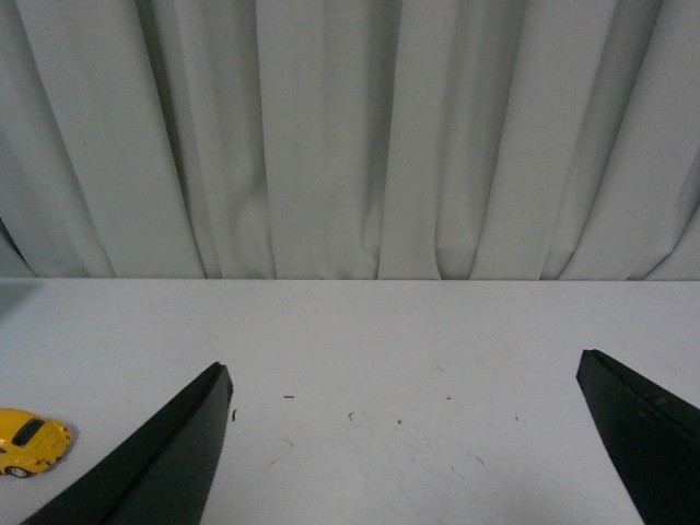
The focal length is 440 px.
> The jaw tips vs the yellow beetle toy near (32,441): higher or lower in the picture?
higher
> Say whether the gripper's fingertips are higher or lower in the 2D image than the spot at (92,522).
higher
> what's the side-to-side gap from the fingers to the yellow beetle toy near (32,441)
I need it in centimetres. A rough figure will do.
26 left
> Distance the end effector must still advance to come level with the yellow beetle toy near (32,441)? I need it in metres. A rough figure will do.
0.15
